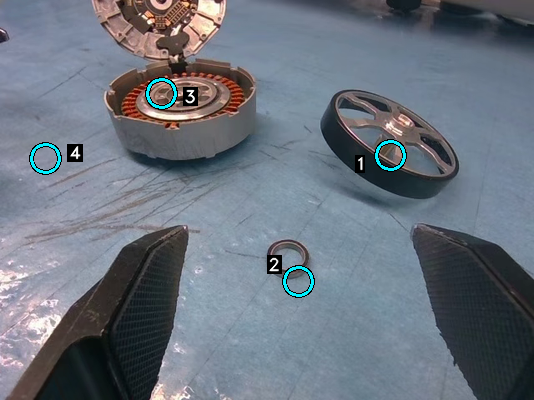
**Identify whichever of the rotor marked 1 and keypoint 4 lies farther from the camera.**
keypoint 4

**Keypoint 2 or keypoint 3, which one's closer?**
keypoint 2

